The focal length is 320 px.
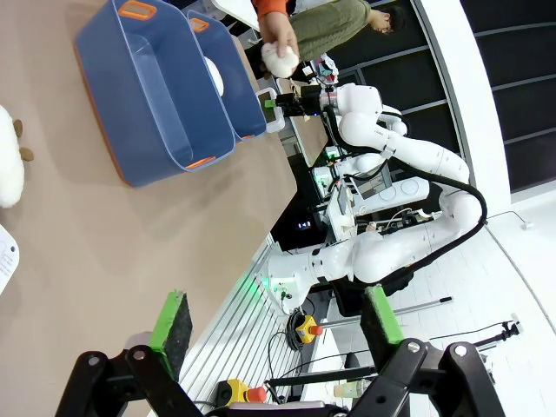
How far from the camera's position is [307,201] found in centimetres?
194.8

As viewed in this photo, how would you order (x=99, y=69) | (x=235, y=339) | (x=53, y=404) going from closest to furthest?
(x=53, y=404)
(x=99, y=69)
(x=235, y=339)

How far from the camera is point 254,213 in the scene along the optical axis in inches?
29.39

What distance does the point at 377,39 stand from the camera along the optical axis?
311.9cm

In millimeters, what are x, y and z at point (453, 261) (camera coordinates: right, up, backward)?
(1997, -544, -3187)

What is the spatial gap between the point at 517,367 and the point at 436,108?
285.8 cm

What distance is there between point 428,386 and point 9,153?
0.339 metres

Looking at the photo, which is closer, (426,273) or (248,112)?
(248,112)

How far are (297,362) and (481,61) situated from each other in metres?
3.567

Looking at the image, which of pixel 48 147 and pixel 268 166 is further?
pixel 268 166

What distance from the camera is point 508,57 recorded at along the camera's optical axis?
2.603 metres

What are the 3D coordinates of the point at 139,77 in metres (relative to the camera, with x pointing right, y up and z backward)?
(-0.159, 0.156, -0.316)

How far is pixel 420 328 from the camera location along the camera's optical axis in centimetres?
262.6

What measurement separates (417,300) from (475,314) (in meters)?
0.694

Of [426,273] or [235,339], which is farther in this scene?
[426,273]

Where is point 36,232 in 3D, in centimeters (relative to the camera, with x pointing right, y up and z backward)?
(-24.2, -1.9, -25.1)

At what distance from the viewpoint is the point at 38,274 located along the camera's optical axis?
0.794 feet

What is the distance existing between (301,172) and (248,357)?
1300 millimetres

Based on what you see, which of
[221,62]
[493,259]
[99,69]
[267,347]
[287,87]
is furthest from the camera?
[493,259]

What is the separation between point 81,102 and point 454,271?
3566 mm

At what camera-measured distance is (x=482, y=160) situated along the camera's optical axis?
3.185 meters

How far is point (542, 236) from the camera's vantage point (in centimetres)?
259.6

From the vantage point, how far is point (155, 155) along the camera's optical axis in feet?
1.150
